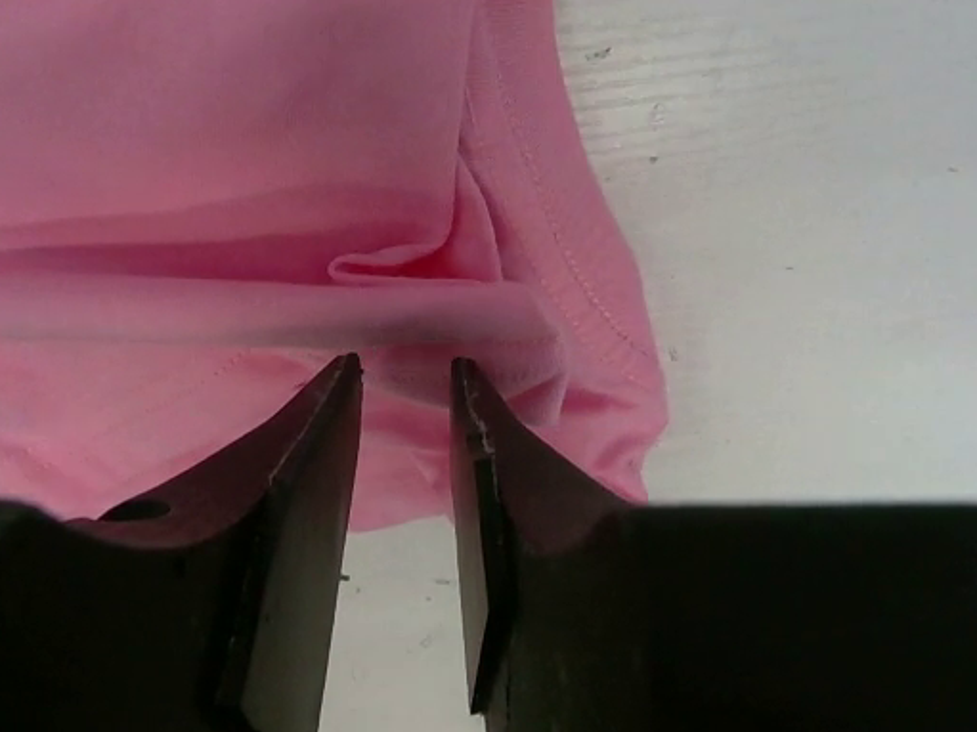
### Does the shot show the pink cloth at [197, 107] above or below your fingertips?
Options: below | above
above

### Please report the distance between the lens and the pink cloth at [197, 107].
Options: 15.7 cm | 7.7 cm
15.7 cm

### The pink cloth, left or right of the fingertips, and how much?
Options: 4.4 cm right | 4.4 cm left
4.4 cm left

